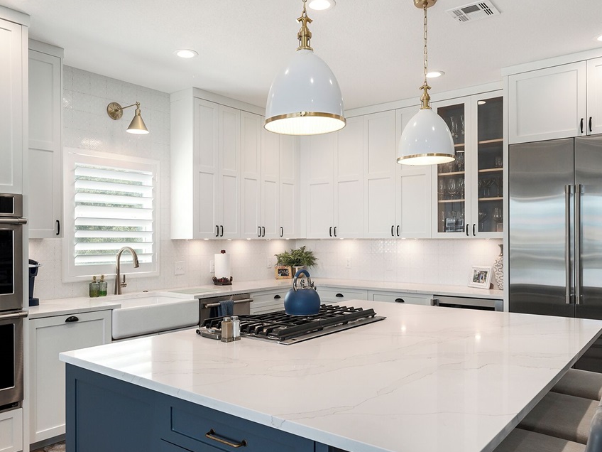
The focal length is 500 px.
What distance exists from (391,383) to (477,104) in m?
3.65

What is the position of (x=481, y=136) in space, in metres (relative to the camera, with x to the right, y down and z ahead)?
(1.58, -0.79, 4.52)

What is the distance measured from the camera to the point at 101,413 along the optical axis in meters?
1.77

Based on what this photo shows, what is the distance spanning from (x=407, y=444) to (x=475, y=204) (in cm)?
376

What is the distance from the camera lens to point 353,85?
4503 millimetres

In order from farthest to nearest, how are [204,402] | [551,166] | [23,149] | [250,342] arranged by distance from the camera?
[551,166]
[23,149]
[250,342]
[204,402]

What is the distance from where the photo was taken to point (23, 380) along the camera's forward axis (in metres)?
2.90

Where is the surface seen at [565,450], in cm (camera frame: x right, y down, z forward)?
(86, 74, 168)

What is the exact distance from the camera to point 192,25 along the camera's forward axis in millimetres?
3162

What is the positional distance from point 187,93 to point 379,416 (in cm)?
384

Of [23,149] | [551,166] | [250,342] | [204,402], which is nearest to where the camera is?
[204,402]

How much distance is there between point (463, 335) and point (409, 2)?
1.88m

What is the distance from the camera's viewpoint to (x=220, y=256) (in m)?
4.83

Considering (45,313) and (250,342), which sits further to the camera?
(45,313)

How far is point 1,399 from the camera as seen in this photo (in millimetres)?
2794

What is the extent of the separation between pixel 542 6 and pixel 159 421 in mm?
3046

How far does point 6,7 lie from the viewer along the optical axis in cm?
286

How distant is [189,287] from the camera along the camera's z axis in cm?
467

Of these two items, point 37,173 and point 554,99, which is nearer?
point 37,173

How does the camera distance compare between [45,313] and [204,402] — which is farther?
[45,313]

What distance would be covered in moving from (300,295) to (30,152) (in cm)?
215

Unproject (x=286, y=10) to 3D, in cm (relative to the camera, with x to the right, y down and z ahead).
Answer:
(-9, -128, 299)

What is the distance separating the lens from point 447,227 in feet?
15.4
